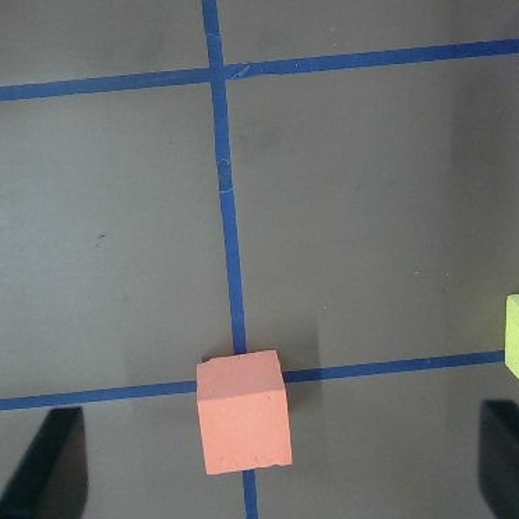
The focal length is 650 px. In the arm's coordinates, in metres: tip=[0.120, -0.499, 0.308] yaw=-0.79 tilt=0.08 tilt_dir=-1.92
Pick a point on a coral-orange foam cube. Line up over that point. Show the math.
Coral-orange foam cube: at (242, 392)
Where the gripper would land: (232, 186)
Offset right in the image ≈ 0.002 m
Offset up in the image ≈ -0.133 m
Image right, in the arm's axes = (cos(yaw), sin(yaw)) = (cos(-0.79), sin(-0.79)) = (0.704, -0.710)
Image up, in the arm's axes = (-sin(yaw), cos(yaw)) = (0.710, 0.704)
Move = offset right × image right + offset up × image up = 0.002 × (0.704, -0.710) + (-0.133) × (0.710, 0.704) = (-0.093, -0.095) m
New position = tip + move = (0.120, -0.499) + (-0.093, -0.095) = (0.027, -0.594) m
Distance to move = √((-0.093)² + (-0.095)²) = 0.133 m
Lined up before moving (within 0.02 m)? 0.133 ≥ 0.02, so no
